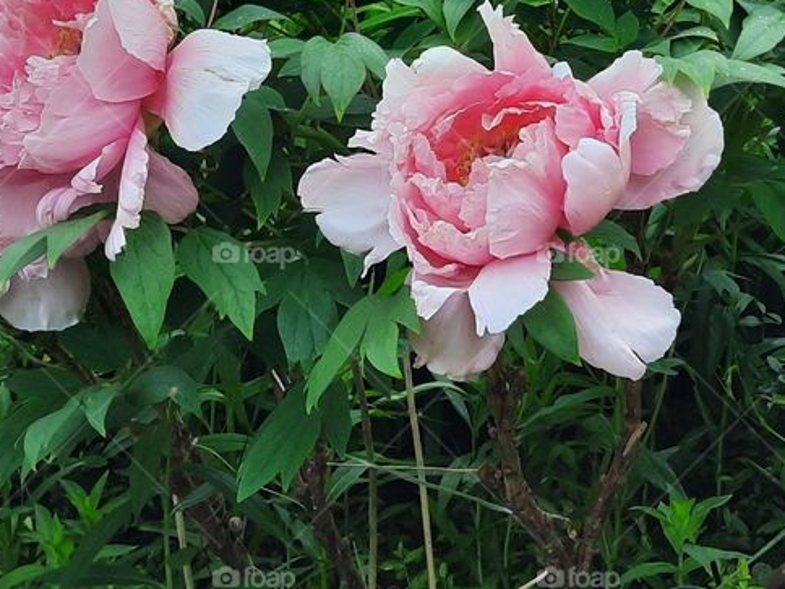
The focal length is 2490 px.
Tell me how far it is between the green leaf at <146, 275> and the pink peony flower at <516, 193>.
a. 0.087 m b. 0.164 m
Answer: b
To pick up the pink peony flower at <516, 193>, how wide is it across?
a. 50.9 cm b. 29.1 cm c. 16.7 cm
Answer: c
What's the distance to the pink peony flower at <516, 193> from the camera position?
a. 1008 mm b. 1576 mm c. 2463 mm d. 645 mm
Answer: a
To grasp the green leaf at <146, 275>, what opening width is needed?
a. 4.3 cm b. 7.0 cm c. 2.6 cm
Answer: c
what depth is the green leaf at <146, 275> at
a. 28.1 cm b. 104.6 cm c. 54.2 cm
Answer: b
